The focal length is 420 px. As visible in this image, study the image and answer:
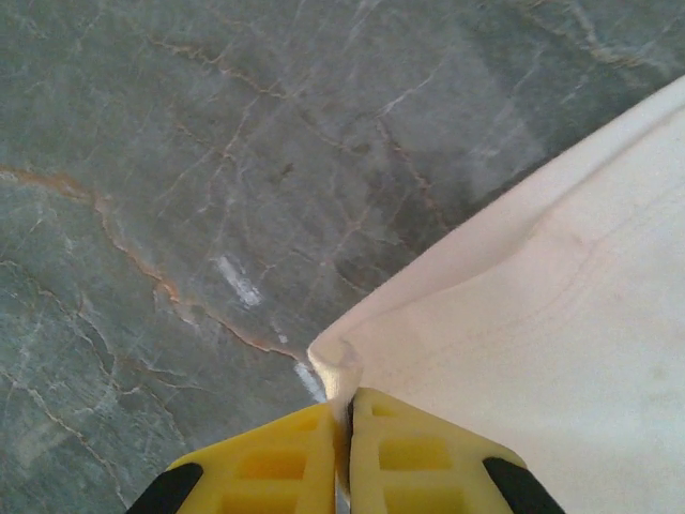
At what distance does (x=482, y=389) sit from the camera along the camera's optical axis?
109 mm

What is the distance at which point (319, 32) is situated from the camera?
0.120 meters

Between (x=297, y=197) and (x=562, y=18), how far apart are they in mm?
86

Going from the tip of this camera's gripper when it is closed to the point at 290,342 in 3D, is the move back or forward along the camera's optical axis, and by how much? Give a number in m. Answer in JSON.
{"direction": "forward", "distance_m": 0.043}

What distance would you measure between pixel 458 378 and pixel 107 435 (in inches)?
5.13

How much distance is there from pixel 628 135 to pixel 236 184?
0.110 m

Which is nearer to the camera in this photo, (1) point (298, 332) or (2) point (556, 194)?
(2) point (556, 194)

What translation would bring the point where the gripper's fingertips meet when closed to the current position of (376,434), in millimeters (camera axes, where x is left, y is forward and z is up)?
(-5, -22, 4)

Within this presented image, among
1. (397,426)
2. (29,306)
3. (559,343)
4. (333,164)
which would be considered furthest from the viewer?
(29,306)

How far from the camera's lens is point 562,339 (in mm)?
103

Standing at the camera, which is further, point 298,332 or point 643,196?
point 298,332

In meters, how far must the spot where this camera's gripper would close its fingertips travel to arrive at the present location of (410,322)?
0.034

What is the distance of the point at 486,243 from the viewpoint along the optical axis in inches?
4.38

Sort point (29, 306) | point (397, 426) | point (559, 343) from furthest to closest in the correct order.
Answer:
point (29, 306)
point (559, 343)
point (397, 426)

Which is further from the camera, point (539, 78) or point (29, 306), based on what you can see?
point (29, 306)

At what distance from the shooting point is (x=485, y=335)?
10.9cm

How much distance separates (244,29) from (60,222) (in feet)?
0.297

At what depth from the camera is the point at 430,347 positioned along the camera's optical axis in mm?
113

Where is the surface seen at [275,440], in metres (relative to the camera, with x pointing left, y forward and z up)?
(0.011, 0.072, -0.031)

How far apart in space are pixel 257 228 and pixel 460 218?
62mm

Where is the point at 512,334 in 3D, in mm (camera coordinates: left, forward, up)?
(-44, 106, -19)

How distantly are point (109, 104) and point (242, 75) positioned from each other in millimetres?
46

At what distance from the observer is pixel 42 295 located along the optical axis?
0.151m

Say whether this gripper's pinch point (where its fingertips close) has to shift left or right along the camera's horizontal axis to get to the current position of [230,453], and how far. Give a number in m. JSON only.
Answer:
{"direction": "left", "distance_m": 0.018}

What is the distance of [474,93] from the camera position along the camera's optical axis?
4.55 inches

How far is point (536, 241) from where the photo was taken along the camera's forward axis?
4.20 inches

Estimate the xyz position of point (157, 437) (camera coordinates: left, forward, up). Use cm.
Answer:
(6.5, 15.1, -6.5)
